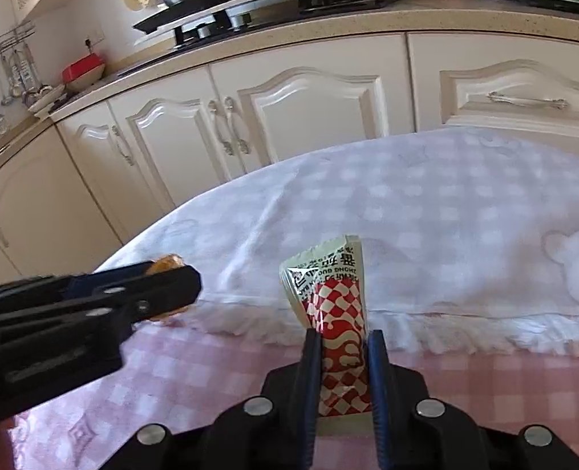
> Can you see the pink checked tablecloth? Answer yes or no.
yes
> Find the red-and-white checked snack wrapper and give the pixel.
column 334, row 301
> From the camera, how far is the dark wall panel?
The camera can't see the dark wall panel from here.
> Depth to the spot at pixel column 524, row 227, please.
173 millimeters
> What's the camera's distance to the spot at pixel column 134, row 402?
161 millimeters
